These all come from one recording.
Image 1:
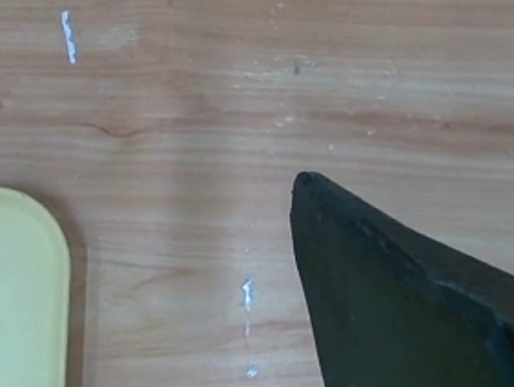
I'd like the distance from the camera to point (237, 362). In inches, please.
Roughly 12.7 inches.
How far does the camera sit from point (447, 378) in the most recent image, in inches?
Approximately 3.5 inches.
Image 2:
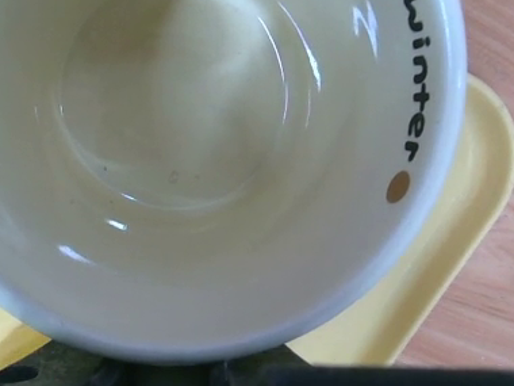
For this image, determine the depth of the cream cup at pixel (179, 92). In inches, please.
The camera is 6.2 inches from the cream cup at pixel (179, 92).
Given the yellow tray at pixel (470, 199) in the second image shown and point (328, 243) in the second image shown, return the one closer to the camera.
Looks like point (328, 243) in the second image shown.
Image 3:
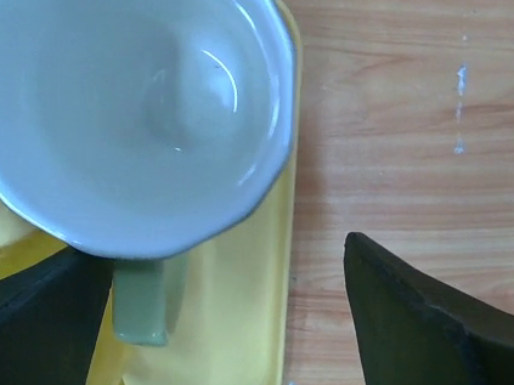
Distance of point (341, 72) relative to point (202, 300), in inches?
I'd say 5.1 inches.
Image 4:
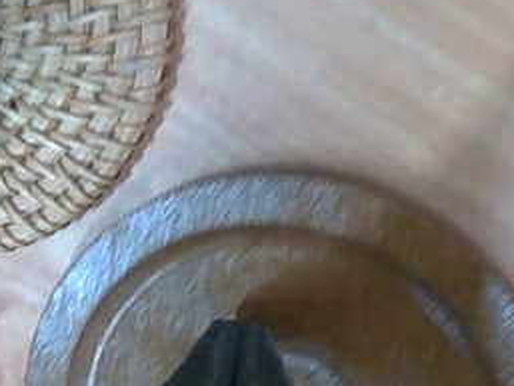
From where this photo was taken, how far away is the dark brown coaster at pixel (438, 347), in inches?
It's about 5.7 inches away.
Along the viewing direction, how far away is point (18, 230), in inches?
I'd estimate 6.6 inches.
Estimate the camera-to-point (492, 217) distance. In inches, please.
It's 5.8 inches away.
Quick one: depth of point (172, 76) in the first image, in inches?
Around 12.8 inches.
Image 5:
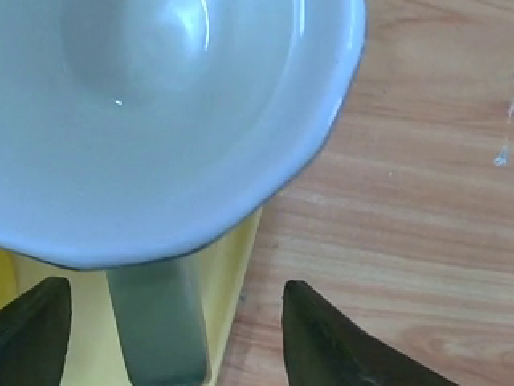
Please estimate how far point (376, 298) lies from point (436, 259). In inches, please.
I'd say 1.0 inches.
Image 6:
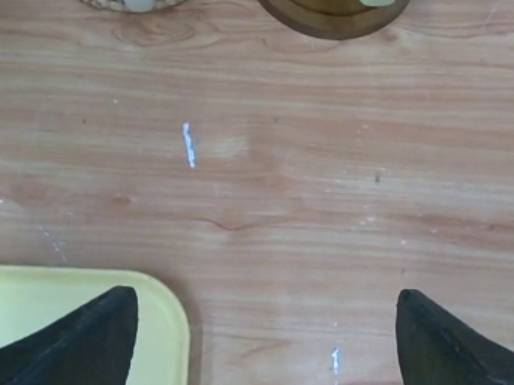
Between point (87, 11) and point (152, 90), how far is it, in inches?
Roughly 2.4 inches.
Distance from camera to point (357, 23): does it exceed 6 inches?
Yep.
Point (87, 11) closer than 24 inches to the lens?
Yep.
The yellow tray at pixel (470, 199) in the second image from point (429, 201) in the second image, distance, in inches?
Just about 4.7 inches.
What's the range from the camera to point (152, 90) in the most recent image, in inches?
Roughly 13.2 inches from the viewpoint.
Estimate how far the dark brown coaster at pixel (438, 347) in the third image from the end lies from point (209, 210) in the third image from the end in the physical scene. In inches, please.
About 2.0 inches, straight-line.
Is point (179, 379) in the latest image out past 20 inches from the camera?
Nope.
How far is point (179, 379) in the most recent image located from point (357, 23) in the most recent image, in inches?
Around 8.7 inches, point to point.
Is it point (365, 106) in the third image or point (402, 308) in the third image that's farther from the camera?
The farther one is point (365, 106) in the third image.
